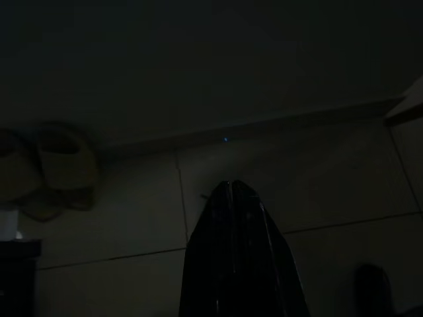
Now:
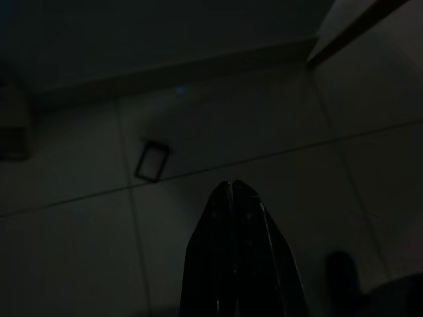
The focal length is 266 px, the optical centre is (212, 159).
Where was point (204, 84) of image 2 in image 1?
[268, 139]
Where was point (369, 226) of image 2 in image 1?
out of view
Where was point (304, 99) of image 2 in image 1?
[379, 161]
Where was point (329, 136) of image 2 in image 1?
[407, 206]
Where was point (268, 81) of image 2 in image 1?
[338, 138]
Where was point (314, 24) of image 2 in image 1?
[402, 87]
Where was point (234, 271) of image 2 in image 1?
on the gripper
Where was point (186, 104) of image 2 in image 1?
[248, 161]
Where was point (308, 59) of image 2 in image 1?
[386, 115]
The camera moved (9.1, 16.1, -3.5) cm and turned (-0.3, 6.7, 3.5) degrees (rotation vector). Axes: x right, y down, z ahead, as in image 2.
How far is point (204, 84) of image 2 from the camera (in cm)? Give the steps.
Match in image 1: (268, 139)
Lens distortion: small
With the camera's turn undone = (268, 139) rotated by (0.3, -6.7, -3.5) degrees = (235, 136)
Parallax in y = 136 − 84 = 52 px
Pixels from centre = 136 − 159 = -23 px
Depth = (focal length × move down − pixels from centre × move ahead) ÷ parallax = (266 × 16.1 − (-23) × (-3.5)) ÷ 52 = (4282.6 − 80.5) ÷ 52 = 4202.1 ÷ 52 = 80.8 cm
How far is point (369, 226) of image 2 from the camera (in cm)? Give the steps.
Match in image 1: out of view, so can't triangulate
Depth by eye ≈ 69.6 cm
